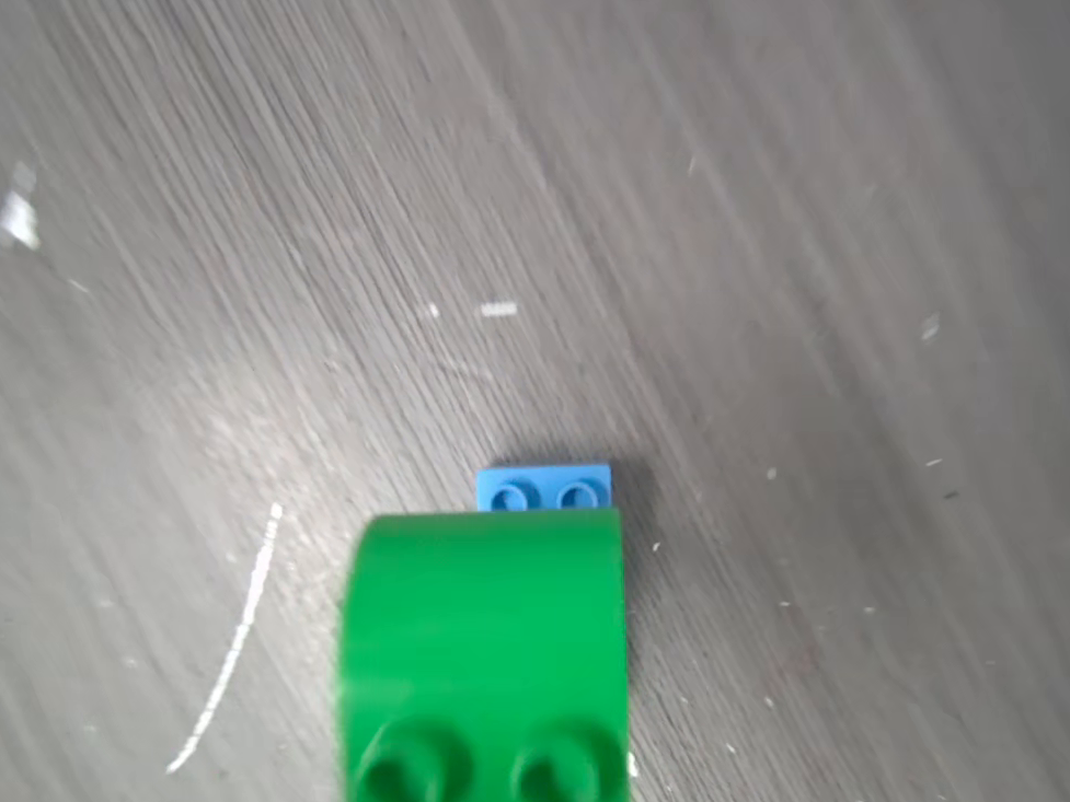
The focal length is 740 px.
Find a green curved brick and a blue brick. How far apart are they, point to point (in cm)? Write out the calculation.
Green curved brick: at (485, 618), depth ≈ 7.7 cm
Blue brick: at (507, 486), depth ≈ 17.3 cm
Gap across the image ≈ 1.5 cm
Depth gap = 17.3 - 7.7 = 9.6 cm
Straight-line distance = √(gap across the image² + depth gap²) = √(1.5² + 9.6²) = 9.7 cm
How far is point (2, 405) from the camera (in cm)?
19.7
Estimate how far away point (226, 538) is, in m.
0.20
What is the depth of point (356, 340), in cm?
18.7
